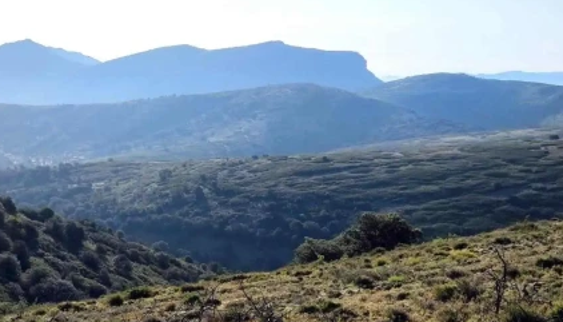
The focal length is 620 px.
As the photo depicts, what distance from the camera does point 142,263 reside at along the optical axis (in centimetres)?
7162

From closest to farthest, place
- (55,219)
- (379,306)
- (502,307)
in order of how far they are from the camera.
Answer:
(502,307), (379,306), (55,219)

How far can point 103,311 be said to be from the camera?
68.8 ft

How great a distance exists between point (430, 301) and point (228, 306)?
16.8 ft

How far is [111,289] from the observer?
55177 mm

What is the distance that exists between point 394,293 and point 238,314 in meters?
5.58

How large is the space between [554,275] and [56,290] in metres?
40.4

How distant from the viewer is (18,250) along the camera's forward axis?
5548 centimetres

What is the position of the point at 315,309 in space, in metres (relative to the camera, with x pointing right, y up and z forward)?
(0.83, -3.70, 15.74)

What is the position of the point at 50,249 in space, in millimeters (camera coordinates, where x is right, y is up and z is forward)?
(-23700, -9020, 62070)

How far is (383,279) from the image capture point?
19807 millimetres

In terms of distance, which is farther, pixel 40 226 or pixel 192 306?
pixel 40 226

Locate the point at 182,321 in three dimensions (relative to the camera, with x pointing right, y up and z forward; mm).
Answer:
(-2405, -3847, 14898)

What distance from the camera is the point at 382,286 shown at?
1860cm

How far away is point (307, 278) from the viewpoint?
77.6 feet

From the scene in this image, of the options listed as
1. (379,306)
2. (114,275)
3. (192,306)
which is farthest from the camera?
(114,275)

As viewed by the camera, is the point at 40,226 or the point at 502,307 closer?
the point at 502,307

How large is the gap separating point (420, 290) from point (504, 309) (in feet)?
16.8

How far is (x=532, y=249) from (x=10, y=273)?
138 ft

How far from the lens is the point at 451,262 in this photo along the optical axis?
22.0m

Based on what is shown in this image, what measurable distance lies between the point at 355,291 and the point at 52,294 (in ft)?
117

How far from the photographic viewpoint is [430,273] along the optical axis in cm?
1967

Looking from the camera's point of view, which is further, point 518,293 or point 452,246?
point 452,246
